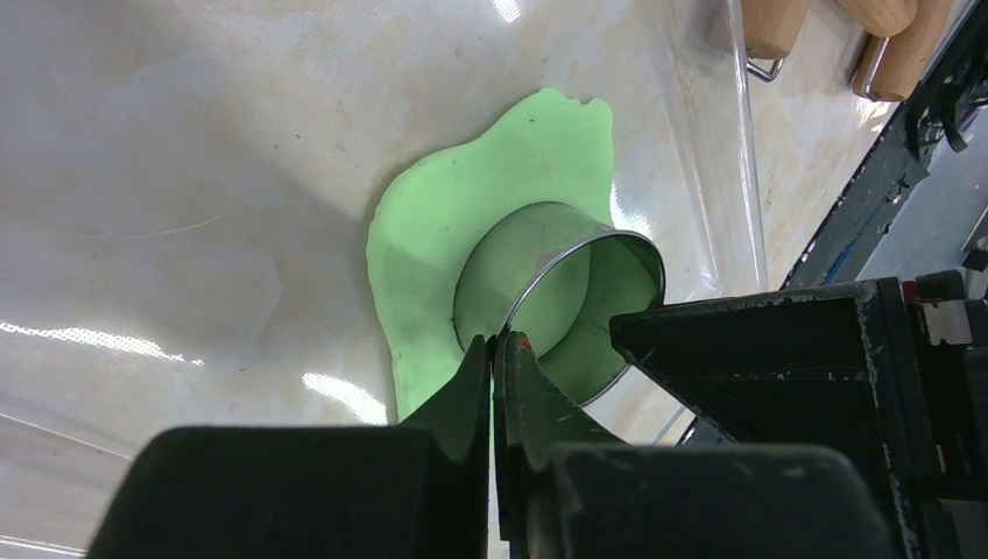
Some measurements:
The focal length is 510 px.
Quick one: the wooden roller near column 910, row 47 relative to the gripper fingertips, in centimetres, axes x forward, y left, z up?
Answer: (11.8, -21.9, 14.4)
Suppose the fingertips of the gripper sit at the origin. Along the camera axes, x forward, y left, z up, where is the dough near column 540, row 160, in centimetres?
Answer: (1.7, -1.2, 5.9)
